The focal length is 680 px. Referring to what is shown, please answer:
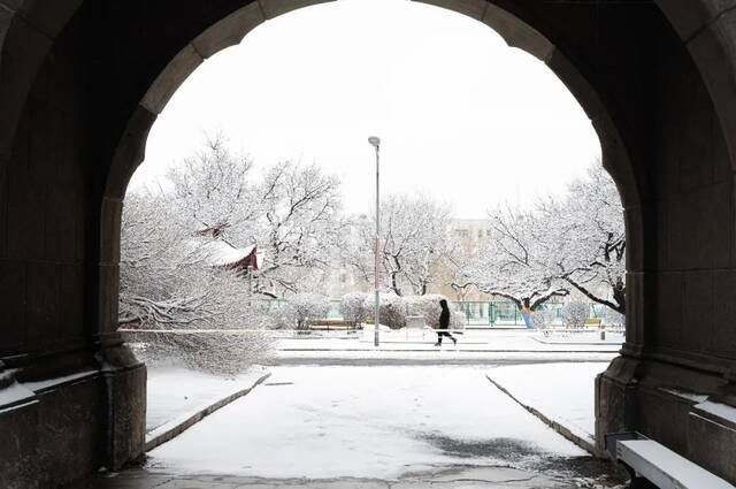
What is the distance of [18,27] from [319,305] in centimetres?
2803

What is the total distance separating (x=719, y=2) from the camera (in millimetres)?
4590

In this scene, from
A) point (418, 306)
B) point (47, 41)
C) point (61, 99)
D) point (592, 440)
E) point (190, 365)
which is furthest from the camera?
point (418, 306)

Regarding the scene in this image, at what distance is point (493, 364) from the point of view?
20.4 metres

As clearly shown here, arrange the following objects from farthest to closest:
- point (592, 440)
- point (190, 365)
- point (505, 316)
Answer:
point (505, 316), point (190, 365), point (592, 440)

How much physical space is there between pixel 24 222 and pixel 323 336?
25.1 m

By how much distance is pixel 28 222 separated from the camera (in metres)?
5.75

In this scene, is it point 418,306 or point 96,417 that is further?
point 418,306

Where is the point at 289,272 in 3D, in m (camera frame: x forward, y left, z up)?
(41.78, 4.88, -1.71)

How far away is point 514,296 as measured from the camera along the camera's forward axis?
1586 inches

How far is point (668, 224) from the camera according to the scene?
268 inches

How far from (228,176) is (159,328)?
28555 millimetres

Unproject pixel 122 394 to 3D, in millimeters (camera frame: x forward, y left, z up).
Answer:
(6969, 2535, -1543)

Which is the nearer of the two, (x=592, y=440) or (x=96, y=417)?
(x=96, y=417)

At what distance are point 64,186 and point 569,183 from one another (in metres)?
35.3

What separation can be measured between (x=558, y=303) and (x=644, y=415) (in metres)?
42.4

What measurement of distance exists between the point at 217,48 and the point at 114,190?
2020mm

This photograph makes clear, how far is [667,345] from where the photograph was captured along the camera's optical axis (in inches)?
266

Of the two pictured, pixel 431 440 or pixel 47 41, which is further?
pixel 431 440

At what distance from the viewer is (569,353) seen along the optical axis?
2352 centimetres

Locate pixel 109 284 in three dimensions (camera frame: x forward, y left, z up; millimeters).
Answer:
(7336, 2806, -437)

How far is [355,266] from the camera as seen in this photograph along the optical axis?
53844 mm

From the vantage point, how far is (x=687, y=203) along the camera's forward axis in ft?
20.9
